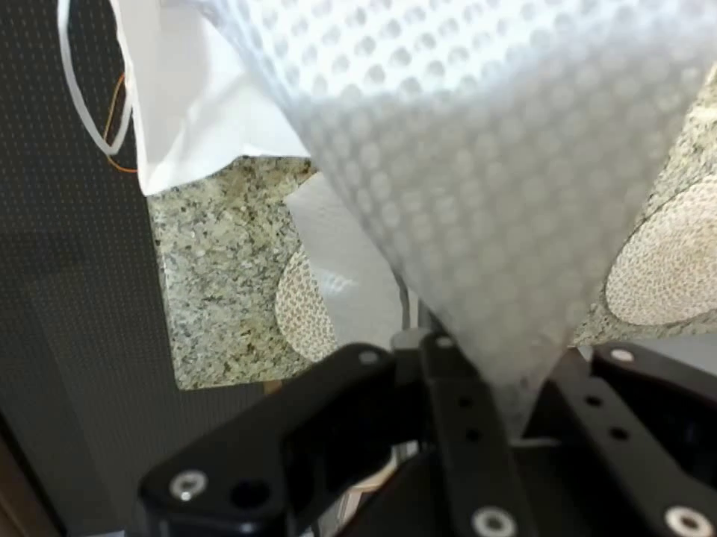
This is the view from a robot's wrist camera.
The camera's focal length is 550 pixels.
What's the depth to the point at (518, 409), in millimeters?
Answer: 122 mm
Along the viewing direction, how far away is the point at (131, 435), in millimeters?
Answer: 2339 mm
What is the Euclidean distance between the point at (518, 409) and the point at (114, 378), in millimeters?
Answer: 2206 mm
When you look at this picture and think about how far things are from the camera, which would you say is nearer, the point at (696, 458) or the point at (668, 331)?
Answer: the point at (696, 458)
Could you estimate how far the point at (114, 378) is from the camera, in millimeters?
Answer: 2072 mm
what depth is the point at (527, 373) at
Measure in millimeters.
Answer: 121 mm
